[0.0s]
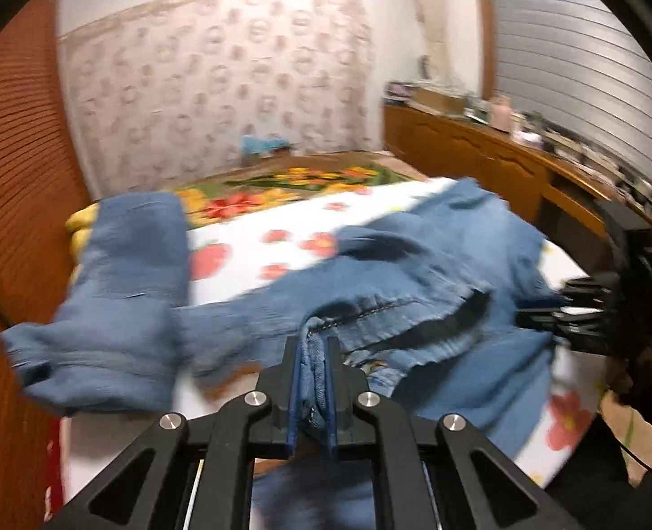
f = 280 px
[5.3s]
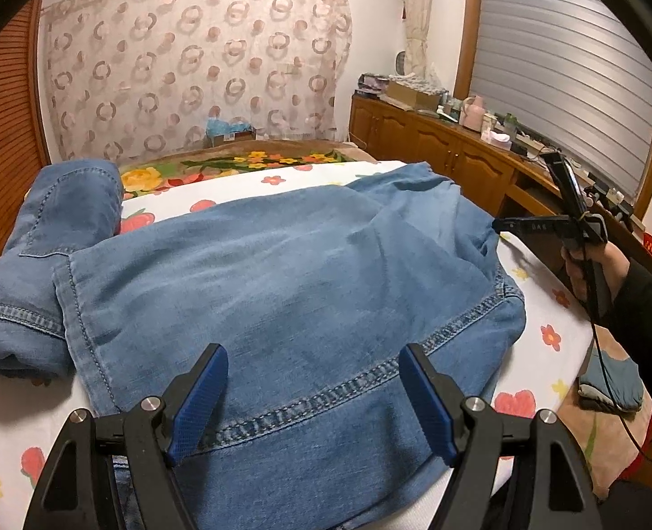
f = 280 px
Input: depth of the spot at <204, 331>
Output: Around 0.14 metres.
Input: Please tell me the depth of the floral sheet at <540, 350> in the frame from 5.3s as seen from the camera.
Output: It's roughly 0.20 metres from the lens.
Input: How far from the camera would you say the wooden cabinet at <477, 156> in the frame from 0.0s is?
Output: 1.37 metres.
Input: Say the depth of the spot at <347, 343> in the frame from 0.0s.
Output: 0.17 metres, roughly.
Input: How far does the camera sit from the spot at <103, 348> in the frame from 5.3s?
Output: The camera is 0.11 metres from the spot at <103, 348> in the frame from 5.3s.
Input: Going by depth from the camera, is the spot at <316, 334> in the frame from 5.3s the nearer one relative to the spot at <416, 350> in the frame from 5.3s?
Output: No
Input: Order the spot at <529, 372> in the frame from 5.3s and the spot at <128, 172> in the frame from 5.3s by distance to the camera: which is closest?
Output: The spot at <529, 372> in the frame from 5.3s.
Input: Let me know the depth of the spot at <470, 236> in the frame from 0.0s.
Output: About 0.33 metres from the camera.
